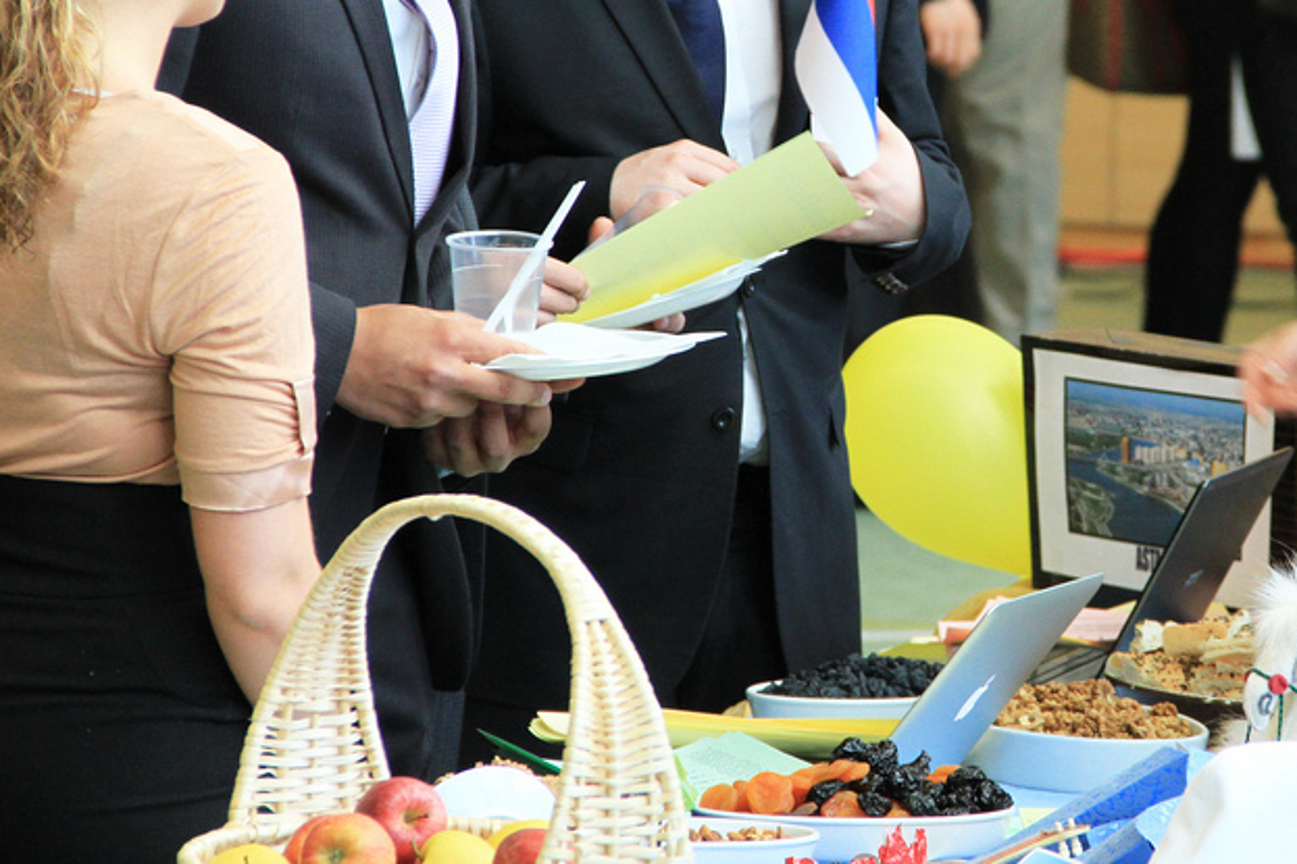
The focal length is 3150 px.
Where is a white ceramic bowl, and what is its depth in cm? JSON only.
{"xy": [873, 833], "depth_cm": 225.9}
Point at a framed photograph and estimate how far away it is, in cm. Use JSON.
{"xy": [1141, 456], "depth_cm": 295.9}
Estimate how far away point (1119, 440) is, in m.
2.98
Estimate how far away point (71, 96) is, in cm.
211.7
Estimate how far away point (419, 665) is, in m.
2.47
